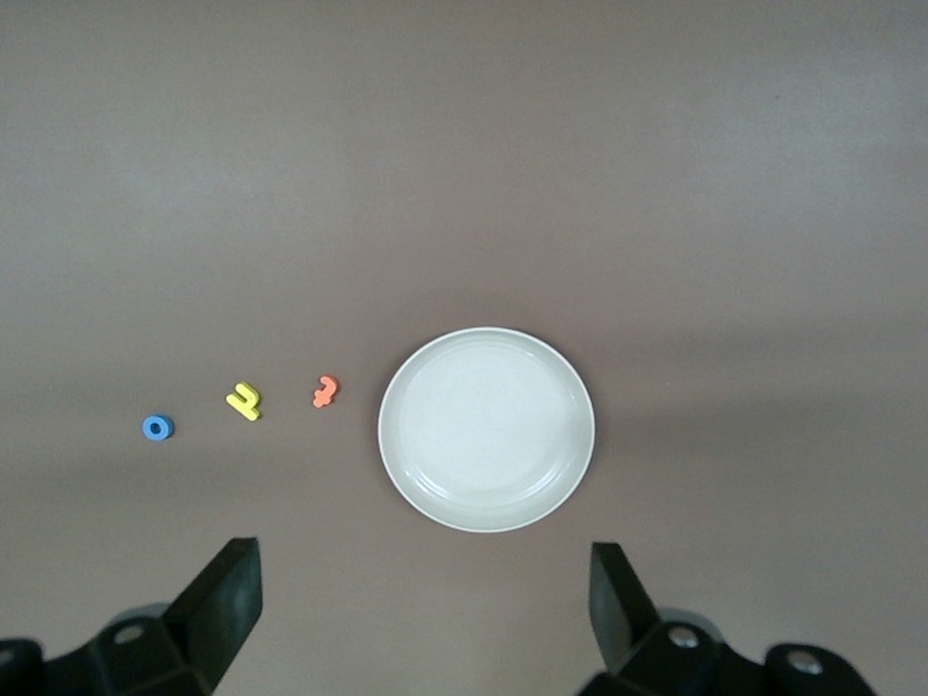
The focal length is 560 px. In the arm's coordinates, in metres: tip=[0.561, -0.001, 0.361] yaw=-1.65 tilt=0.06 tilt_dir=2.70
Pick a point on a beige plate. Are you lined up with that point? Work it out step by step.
Beige plate: at (485, 429)
Where the gripper would land: (460, 349)
Offset right in the picture ≈ 0.022 m
Offset up in the picture ≈ -0.079 m
Picture right, in the arm's axes = (cos(yaw), sin(yaw)) = (cos(-1.65), sin(-1.65)) = (-0.079, -0.997)
Picture up, in the arm's axes = (-sin(yaw), cos(yaw)) = (0.997, -0.079)
Move = offset right × picture right + offset up × picture up = 0.022 × (-0.079, -0.997) + (-0.079) × (0.997, -0.079) = (-0.081, -0.016) m
New position = tip + move = (0.561, -0.001) + (-0.081, -0.016) = (0.480, -0.017) m
Length of the move = √((-0.081)² + (-0.016)²) = 0.083 m
Lined up (within 0.02 m)? 0.083 ≥ 0.02, so no
